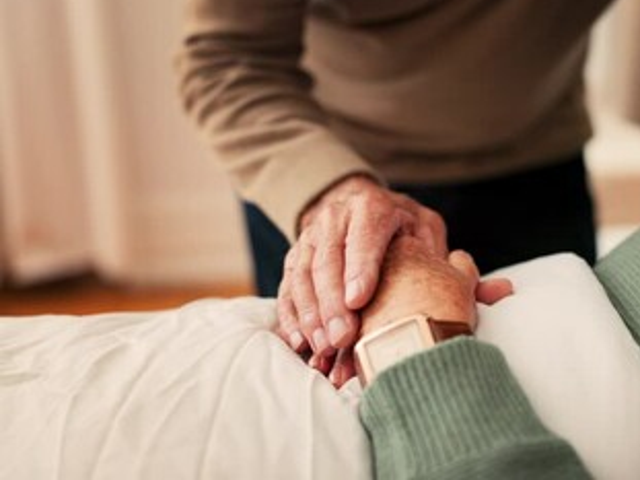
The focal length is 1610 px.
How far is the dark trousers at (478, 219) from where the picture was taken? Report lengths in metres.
1.72 meters
